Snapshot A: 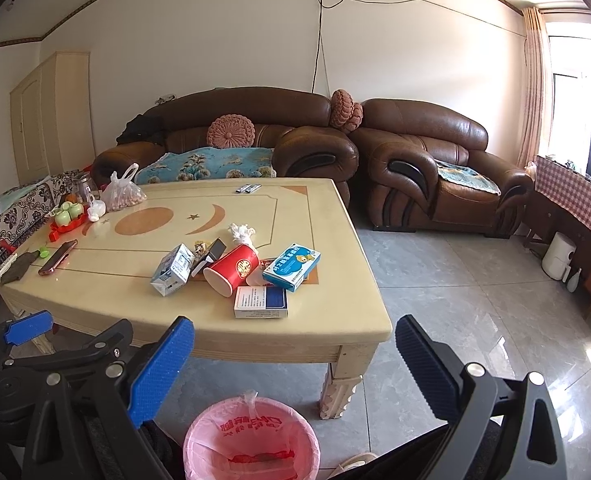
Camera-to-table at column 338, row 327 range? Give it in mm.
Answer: 377
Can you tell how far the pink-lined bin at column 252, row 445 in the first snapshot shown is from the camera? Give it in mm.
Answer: 491
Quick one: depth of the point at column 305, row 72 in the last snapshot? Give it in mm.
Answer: 1830
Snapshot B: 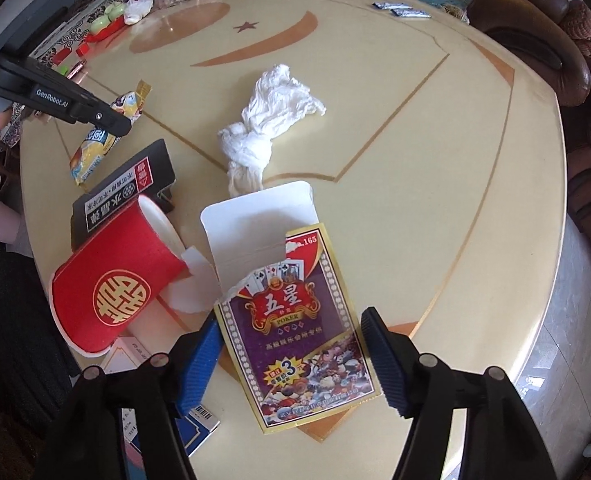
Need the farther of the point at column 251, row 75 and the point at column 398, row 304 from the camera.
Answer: point at column 251, row 75
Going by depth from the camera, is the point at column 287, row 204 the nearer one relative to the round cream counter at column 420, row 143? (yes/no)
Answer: Yes.
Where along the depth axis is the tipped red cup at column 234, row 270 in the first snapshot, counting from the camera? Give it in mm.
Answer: 411
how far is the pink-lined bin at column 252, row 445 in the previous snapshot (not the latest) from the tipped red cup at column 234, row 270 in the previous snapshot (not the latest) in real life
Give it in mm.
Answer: 497
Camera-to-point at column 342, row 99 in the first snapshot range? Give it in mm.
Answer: 1737
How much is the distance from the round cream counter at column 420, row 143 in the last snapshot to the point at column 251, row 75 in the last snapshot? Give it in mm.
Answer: 171
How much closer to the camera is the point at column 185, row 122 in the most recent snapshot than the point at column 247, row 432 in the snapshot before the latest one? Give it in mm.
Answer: 286
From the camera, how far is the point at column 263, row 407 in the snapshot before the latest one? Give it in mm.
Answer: 437
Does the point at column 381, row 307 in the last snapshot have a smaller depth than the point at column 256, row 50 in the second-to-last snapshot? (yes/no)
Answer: Yes.
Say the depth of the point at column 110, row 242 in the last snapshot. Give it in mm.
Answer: 104
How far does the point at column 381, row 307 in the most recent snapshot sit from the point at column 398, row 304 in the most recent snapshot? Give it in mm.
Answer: 12
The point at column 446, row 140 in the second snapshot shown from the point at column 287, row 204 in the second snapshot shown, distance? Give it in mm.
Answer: 158
